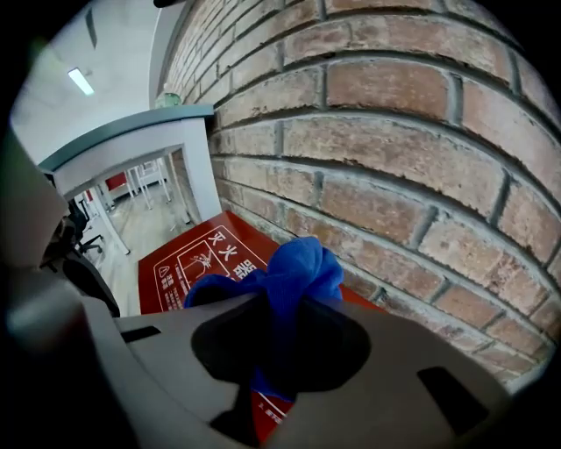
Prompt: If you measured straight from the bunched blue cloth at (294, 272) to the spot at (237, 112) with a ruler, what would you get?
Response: roughly 26.5 centimetres

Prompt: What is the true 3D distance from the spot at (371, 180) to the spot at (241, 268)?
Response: roughly 16.4 centimetres

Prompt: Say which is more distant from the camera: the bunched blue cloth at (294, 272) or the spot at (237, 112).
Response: the spot at (237, 112)

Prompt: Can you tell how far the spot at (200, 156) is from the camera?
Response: roughly 24.9 centimetres

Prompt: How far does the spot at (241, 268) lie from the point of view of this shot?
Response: roughly 14.3 centimetres

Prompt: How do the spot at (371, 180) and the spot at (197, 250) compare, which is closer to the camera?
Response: the spot at (371, 180)

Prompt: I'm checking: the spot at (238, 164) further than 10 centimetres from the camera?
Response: yes

